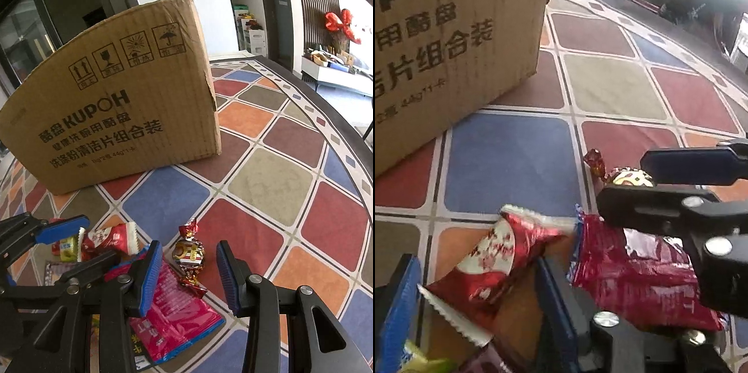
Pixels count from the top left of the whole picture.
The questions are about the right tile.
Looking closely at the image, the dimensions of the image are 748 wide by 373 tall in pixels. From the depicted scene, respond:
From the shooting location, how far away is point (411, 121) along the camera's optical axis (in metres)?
0.128

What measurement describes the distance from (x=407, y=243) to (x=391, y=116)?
5.8 cm

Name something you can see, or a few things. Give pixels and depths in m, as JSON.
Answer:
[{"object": "red-and-white snack packet", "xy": [495, 268], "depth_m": 0.106}, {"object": "candy", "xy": [627, 176], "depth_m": 0.149}]

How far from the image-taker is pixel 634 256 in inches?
4.69

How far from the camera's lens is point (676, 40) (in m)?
0.288

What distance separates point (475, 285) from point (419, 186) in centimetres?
6.7

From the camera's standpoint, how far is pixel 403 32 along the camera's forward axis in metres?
0.092

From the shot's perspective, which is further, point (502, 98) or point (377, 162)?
point (502, 98)

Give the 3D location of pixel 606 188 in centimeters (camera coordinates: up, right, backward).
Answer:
(-0.1, 1.9, -12.9)

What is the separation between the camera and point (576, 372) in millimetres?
69

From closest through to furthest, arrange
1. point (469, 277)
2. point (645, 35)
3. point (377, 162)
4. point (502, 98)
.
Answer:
point (469, 277) < point (377, 162) < point (502, 98) < point (645, 35)

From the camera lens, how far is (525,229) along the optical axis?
0.118 metres

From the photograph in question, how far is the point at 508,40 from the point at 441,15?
5.1 cm

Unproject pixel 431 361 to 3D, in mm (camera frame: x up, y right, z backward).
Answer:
(-66, -44, -93)

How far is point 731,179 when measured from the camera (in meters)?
0.134

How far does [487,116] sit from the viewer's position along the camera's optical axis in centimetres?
17.5

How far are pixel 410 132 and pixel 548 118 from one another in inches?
3.26

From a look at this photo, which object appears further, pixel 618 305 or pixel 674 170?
pixel 674 170
